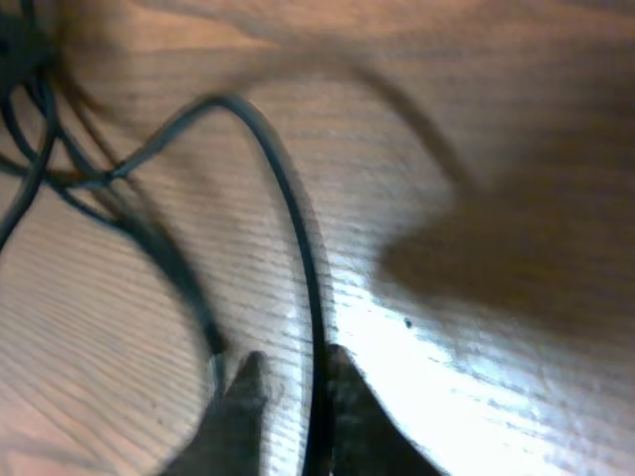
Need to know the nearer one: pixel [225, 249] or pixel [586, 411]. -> pixel [586, 411]
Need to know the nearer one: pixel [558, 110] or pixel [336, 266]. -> pixel [558, 110]
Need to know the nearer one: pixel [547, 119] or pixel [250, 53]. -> pixel [547, 119]
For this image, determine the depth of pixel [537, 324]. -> 106 millimetres
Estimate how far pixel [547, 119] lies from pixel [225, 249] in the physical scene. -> 98 millimetres
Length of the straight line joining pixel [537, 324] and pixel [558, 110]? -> 50 millimetres
